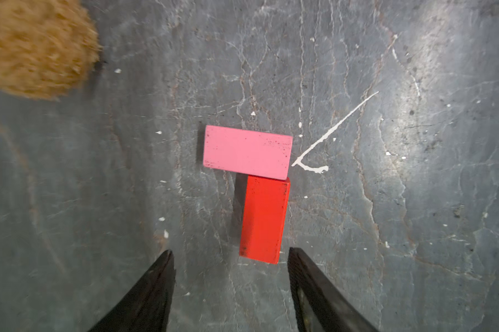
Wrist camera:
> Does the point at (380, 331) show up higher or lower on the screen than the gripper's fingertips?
Lower.
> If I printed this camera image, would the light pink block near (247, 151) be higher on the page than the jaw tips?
Yes.
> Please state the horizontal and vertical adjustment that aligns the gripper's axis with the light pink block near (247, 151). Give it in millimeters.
right by 10, then up by 35
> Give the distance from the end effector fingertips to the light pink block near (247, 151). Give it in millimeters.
65
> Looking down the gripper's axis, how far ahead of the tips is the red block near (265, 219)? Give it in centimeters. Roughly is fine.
4
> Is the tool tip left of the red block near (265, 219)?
Yes.
